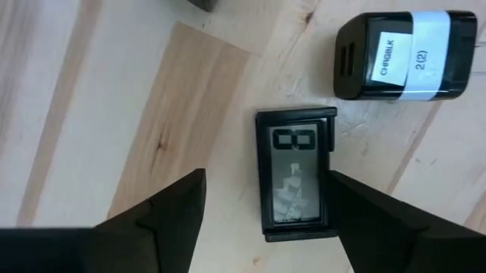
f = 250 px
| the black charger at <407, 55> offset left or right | Right 4.7 centimeters |
